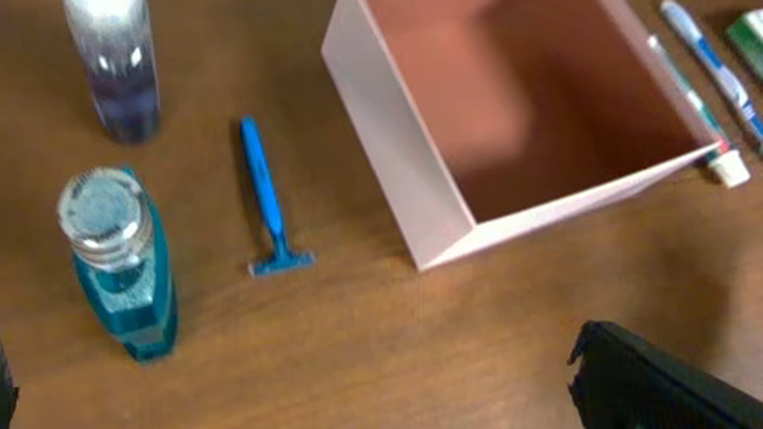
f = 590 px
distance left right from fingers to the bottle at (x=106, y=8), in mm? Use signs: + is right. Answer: -102
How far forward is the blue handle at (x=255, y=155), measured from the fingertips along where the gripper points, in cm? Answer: 29.6
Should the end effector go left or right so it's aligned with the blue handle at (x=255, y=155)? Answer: left
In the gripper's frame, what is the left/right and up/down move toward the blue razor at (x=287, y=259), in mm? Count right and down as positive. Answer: (-8, 166)
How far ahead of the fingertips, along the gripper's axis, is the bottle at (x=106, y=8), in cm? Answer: 24.0
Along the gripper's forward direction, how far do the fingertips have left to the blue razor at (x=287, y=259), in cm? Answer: 24.8
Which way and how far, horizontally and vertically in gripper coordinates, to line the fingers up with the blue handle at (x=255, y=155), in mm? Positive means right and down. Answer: (-31, 114)
